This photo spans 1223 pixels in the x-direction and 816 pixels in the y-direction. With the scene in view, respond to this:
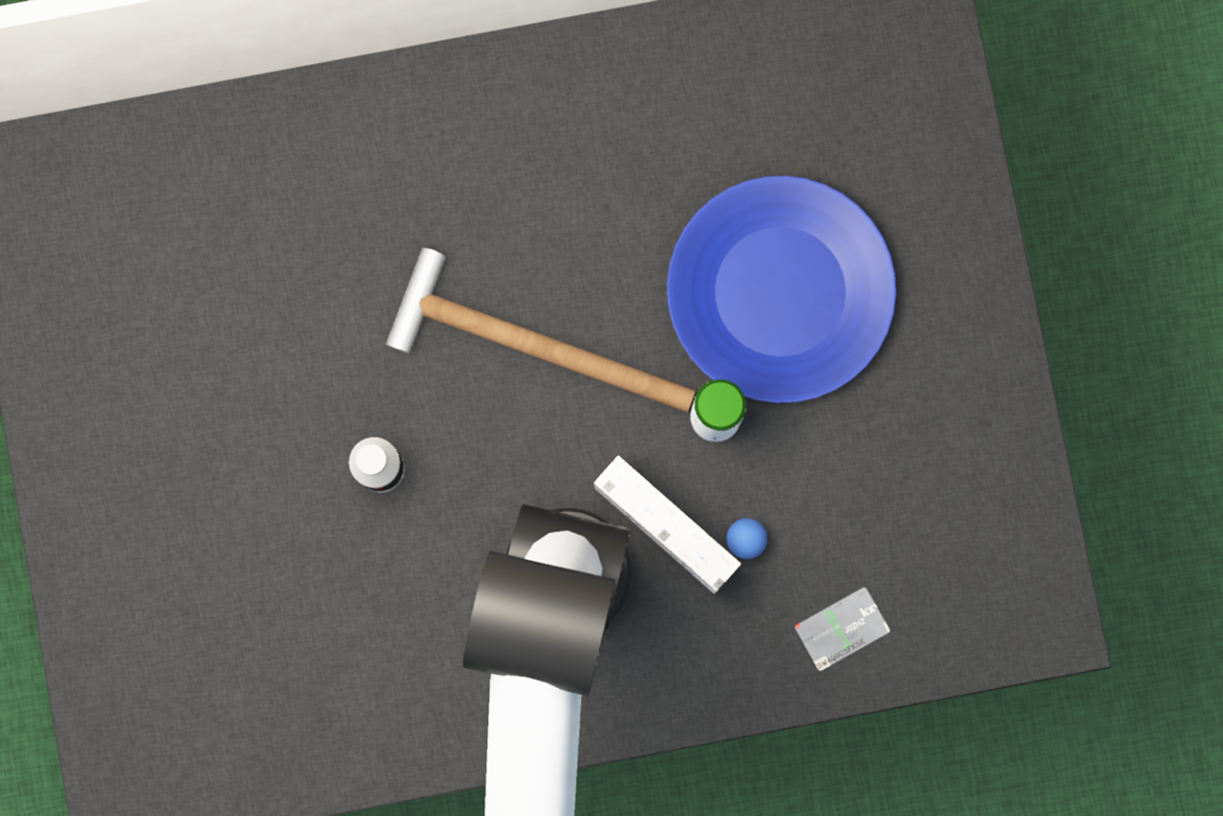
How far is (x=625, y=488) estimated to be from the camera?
289.5cm

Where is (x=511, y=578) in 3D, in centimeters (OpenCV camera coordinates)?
(-8.4, 14.4, 237.3)

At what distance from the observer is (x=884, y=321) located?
297.6 cm

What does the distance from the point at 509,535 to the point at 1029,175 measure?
3.516 feet

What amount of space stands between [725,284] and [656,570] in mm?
313

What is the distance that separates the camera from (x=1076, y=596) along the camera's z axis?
2.968 m

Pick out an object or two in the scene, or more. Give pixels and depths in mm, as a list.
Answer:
- card (842, 629): 2965 mm
- box (666, 525): 2891 mm

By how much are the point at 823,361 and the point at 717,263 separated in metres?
0.154

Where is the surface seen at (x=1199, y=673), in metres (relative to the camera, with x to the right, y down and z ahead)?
(0.759, 0.342, 3.635)

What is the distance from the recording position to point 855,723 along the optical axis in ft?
11.906

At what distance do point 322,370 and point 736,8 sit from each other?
0.590 m

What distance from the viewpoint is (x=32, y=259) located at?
3005 mm

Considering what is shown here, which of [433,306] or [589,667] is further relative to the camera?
[433,306]

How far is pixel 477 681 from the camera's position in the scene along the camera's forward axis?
296.1 centimetres

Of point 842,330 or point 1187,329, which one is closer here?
point 842,330

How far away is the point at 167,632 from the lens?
296.6 centimetres

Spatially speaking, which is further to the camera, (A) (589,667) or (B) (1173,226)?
(B) (1173,226)

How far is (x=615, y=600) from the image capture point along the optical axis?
2934 mm
